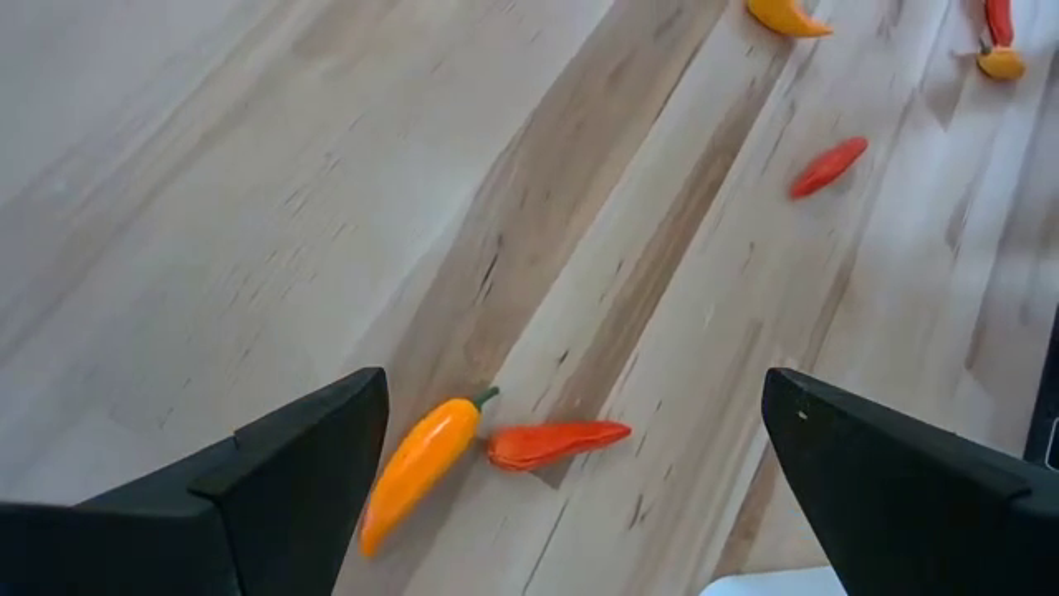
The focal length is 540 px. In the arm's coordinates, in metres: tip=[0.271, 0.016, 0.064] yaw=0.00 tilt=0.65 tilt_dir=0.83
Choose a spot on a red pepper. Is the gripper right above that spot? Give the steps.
Red pepper: at (829, 166)
Spot straight below the gripper: (458, 384)
Gap right in the image ≈ 0.189 m
Gap up in the image ≈ 0.103 m
Image right, in the arm's axes = (cos(yaw), sin(yaw)) = (cos(0.00), sin(0.00)) = (1.000, 0.000)
Image up, in the arm's axes = (-sin(yaw), cos(yaw)) = (0.000, 1.000)
Move = gap right × image right + gap up × image up = 0.189 × (1.000, 0.000) + 0.103 × (0.000, 1.000) = (0.189, 0.103) m
Target = tip + move = (0.271, 0.016) + (0.189, 0.103) = (0.460, 0.119) m
Length of the move = √(0.189² + 0.103²) = 0.215 m
Lined up (within 0.02 m)? 0.215 ≥ 0.02, so no
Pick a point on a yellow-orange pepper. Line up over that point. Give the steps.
Yellow-orange pepper: at (427, 452)
Spot straight below the gripper: (458, 384)
Gap right in the image ≈ -0.013 m
Gap up in the image ≈ -0.020 m
Image right, in the arm's axes = (cos(yaw), sin(yaw)) = (cos(0.00), sin(0.00)) = (1.000, 0.000)
Image up, in the arm's axes = (-sin(yaw), cos(yaw)) = (0.000, 1.000)
Move = gap right × image right + gap up × image up = -0.013 × (1.000, 0.000) + (-0.020) × (0.000, 1.000) = (-0.013, -0.020) m
Target = tip + move = (0.271, 0.016) + (-0.013, -0.020) = (0.258, -0.004) m
Length of the move = √((-0.013)² + (-0.020)²) = 0.024 m
Lined up to begin with (within 0.02 m)? 0.024 ≥ 0.02, so no
